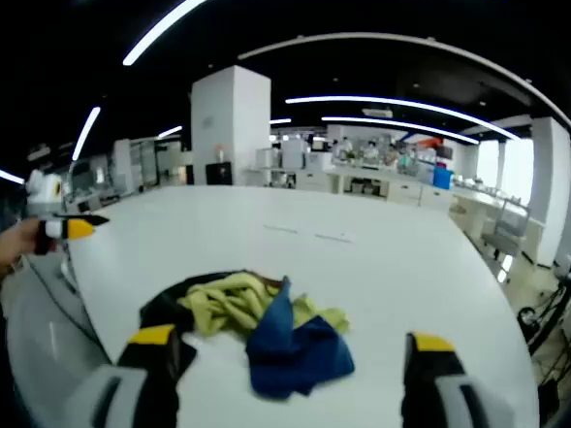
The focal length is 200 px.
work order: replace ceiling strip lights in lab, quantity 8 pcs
Is the gap between the camera and the point at 237,244 smaller than 0.4 m? Answer yes or no.
No
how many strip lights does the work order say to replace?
the work order says to replace 8 pcs.
Checking: how far is the strip at pixel 307,235 from my camera right now? Answer in m. Number only.
0.60
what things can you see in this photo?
a white table with crumpled cloths on it, black and yellow gripper fingers, a hand at the left, a white pillar, lab benches with clutter, and strip lights on a dark ceiling.
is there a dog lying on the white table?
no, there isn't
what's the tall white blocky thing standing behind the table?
a pillar
